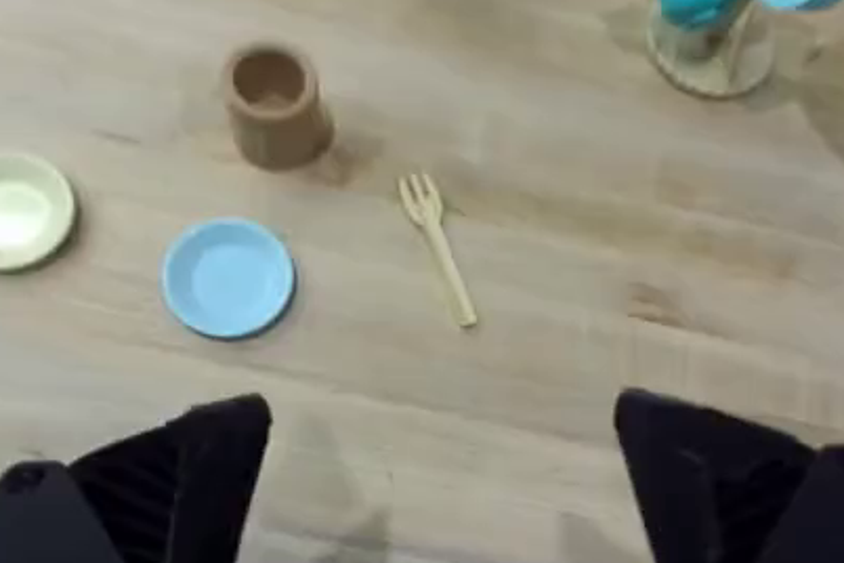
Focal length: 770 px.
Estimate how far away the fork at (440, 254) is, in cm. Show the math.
True size ≈ 11.0 cm
Edge pixels: (414, 175), (464, 327)
Apparent size = √((464 - 414)² + (327 - 175)²) = 160 px
Depth = focal length · true size / apparent size = 770 · 11.0 / 160 = 52.9 cm
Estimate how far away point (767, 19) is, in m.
0.60
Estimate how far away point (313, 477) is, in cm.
45.3
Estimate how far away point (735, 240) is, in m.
0.54
